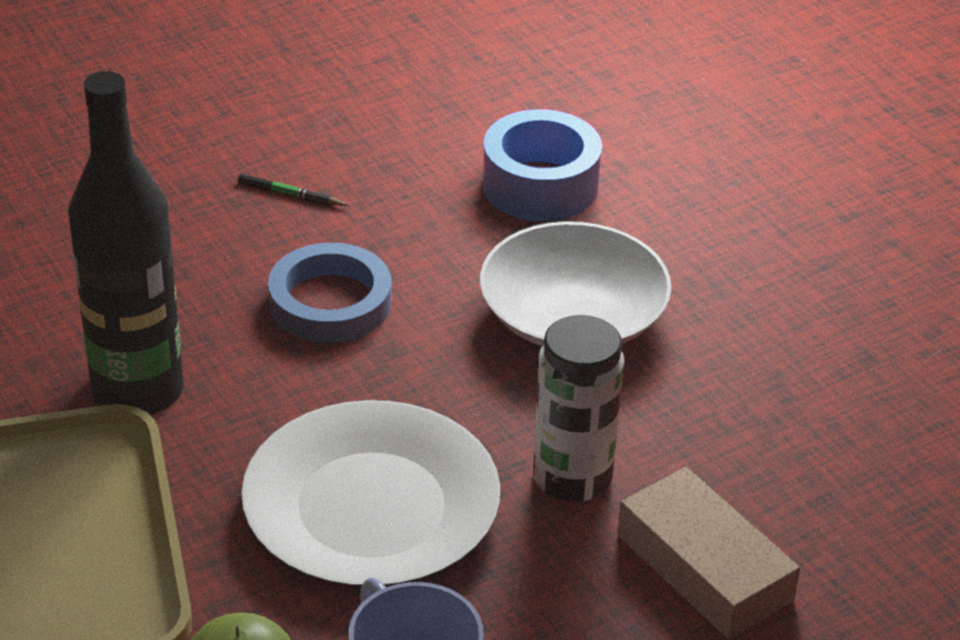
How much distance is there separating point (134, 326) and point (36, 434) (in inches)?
5.03

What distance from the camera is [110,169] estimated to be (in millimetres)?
1576

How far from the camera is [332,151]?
1995 mm

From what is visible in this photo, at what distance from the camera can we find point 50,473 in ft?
5.441

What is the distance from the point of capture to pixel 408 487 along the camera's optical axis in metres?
1.655

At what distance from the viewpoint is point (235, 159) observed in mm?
1981

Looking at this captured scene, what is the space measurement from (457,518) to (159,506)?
23.1 cm

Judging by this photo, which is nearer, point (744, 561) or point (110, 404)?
point (744, 561)

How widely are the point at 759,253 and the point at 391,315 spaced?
34.0 centimetres

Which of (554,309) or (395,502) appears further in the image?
(554,309)

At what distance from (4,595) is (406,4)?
86.9 centimetres

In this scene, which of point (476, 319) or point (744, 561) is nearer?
point (744, 561)

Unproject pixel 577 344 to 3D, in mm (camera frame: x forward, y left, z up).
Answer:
(1572, -73, -18)

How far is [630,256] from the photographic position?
1846 mm

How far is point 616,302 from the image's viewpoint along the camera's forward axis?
1832 millimetres

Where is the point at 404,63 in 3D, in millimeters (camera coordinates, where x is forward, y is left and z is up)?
(2110, 75, 256)

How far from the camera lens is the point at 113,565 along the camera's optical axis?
1.587m

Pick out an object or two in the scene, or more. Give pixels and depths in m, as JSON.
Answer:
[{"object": "bottle", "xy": [124, 263], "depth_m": 1.609}]
